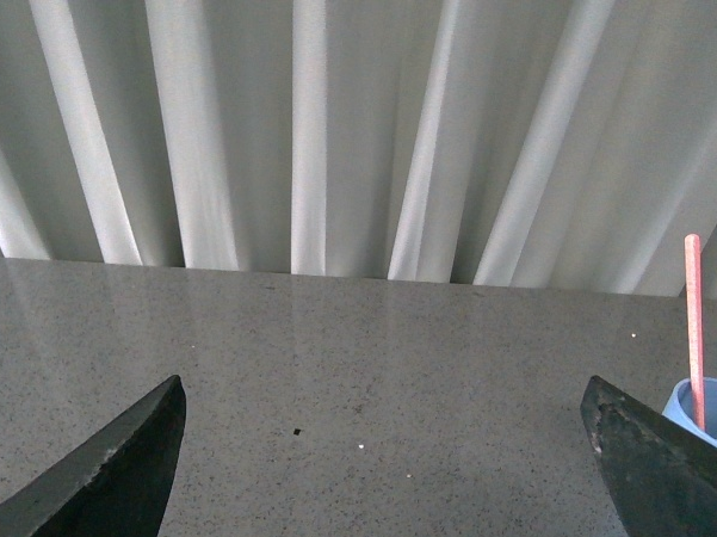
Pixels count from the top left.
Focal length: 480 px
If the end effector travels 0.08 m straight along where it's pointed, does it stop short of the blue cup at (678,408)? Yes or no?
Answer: yes
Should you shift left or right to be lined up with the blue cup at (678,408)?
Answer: right
